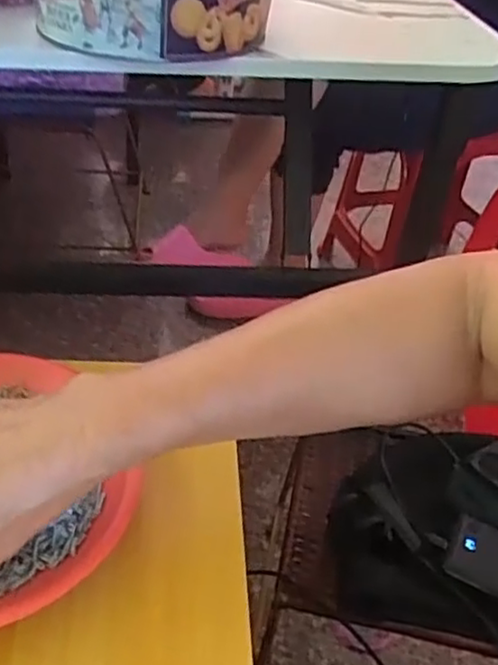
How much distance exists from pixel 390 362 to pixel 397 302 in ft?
0.11

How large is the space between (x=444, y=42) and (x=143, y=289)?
39.5 centimetres

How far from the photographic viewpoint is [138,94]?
2.168 feet

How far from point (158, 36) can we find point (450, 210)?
1159 mm

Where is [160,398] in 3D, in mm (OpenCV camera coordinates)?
(-42, 31, 321)

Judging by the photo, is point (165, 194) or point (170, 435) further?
point (165, 194)

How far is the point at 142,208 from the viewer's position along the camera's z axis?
1.80 meters

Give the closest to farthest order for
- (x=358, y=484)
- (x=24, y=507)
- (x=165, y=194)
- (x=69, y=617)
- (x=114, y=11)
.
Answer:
(x=24, y=507) → (x=69, y=617) → (x=114, y=11) → (x=358, y=484) → (x=165, y=194)

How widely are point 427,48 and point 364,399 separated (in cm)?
50.6

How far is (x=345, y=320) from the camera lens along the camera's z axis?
353 millimetres

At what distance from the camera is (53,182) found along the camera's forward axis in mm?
1637

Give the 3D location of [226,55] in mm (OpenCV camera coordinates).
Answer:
(-17, -210, 519)

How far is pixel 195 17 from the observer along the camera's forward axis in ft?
1.62

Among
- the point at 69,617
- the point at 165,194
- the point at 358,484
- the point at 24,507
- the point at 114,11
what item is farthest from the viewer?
the point at 165,194

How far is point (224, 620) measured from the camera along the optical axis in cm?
35.3

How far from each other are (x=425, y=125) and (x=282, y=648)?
2.851 feet

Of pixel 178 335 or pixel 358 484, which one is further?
pixel 178 335

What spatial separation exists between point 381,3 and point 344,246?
2.770ft

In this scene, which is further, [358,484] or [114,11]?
[358,484]

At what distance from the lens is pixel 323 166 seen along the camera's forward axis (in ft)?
4.12

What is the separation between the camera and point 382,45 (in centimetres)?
71.5

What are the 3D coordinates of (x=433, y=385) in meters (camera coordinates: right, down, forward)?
(0.094, 0.027, 0.354)

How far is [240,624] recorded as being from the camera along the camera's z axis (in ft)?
1.15
